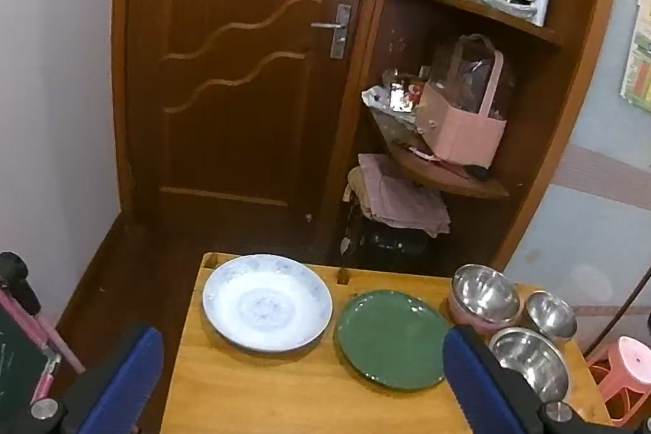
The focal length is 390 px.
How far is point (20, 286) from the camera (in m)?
0.473
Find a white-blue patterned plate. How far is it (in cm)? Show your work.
Position in the image: (267, 303)
Opposite edges: (202, 294), (331, 314)
Apparent size = sqrt((331 - 202)^2 + (314 - 294)^2) = 131 px
True size ≈ 18.0 cm
Distance = focal length * true size / apparent size = 390 * 18.0 / 131 = 53.6 cm
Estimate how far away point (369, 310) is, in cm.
56.1
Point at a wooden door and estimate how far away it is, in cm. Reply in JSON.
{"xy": [236, 13], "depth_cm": 117.5}
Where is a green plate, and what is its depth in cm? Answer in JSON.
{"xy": [393, 339], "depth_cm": 53.1}
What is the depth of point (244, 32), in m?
1.213
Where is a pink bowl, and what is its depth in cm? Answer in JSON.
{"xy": [483, 294], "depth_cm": 58.0}
